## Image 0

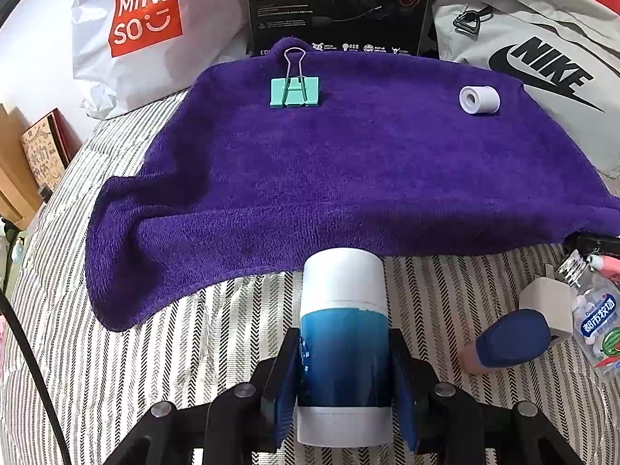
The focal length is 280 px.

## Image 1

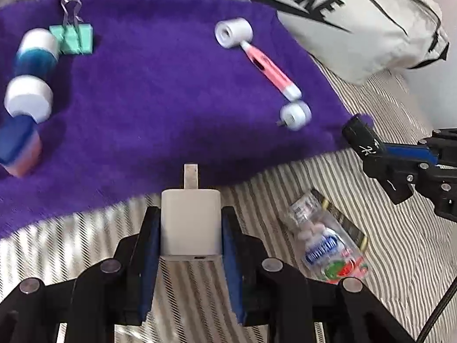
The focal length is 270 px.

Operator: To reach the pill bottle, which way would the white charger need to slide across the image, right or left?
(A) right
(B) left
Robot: A
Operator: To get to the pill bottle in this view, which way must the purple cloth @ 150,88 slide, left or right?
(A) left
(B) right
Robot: B
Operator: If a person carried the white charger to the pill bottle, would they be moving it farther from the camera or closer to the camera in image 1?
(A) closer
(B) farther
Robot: B
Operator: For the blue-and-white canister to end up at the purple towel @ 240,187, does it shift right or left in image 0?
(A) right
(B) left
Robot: B
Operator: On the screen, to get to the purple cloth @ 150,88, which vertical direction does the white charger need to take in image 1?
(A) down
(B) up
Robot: B
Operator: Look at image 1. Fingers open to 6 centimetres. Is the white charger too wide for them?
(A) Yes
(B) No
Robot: B
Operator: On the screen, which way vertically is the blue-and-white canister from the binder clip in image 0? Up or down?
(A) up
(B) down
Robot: B
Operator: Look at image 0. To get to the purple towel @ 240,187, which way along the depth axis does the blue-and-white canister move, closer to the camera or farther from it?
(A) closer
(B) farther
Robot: B
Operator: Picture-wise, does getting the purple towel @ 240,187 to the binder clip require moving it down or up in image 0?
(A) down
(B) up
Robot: B
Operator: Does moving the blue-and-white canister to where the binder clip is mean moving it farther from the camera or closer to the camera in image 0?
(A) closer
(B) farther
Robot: B
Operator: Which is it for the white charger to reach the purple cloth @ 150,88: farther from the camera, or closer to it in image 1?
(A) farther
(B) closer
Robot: A
